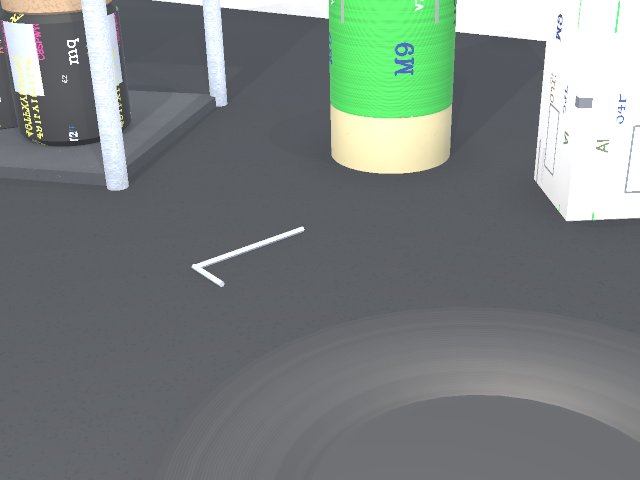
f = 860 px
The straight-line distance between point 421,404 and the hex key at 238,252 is 17 centimeters.
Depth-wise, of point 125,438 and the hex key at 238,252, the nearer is point 125,438.
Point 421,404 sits 35 centimeters from the camera.
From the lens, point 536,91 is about 78 centimeters away.
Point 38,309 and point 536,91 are 51 centimeters apart.
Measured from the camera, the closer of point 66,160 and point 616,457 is point 616,457.
